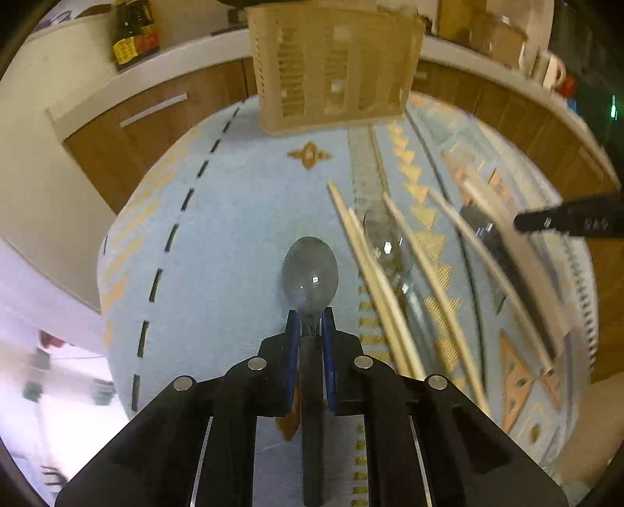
The spot at pixel (265,247) sits 16.6 cm from the camera.
By my estimate, the spot at pixel (387,379) is 6.6 cm from the camera.
The depth of the spot at pixel (177,341) is 13.1 cm.
